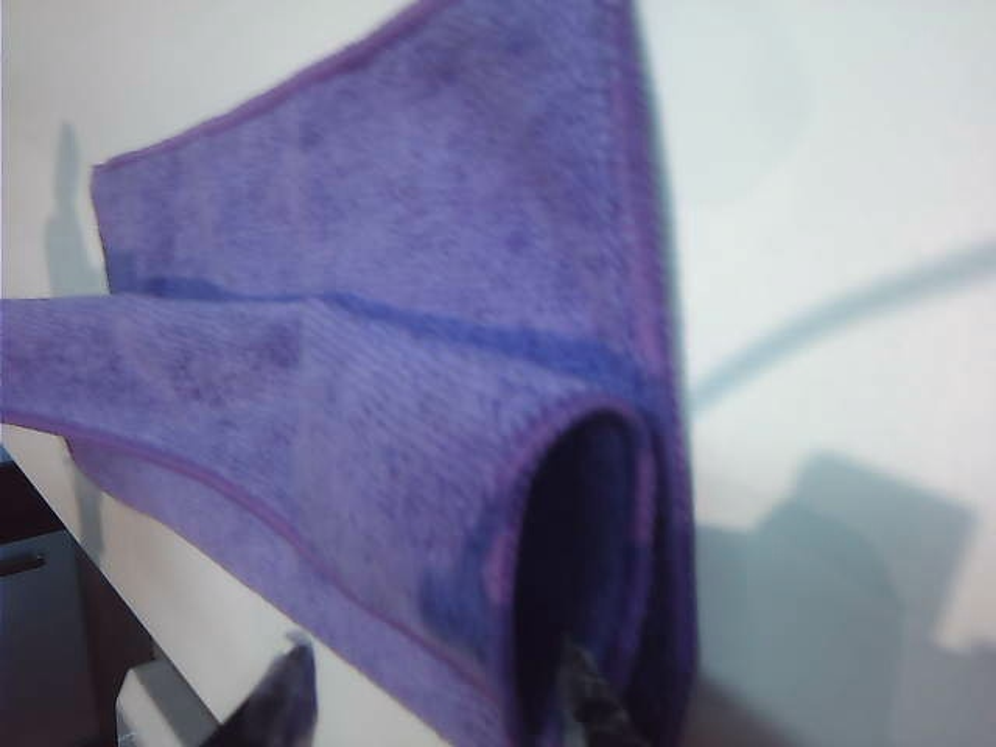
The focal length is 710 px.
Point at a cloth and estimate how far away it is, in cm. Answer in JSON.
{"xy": [371, 364], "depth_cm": 15.1}
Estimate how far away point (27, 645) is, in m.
2.73
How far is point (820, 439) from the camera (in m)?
0.10
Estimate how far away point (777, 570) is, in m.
0.10
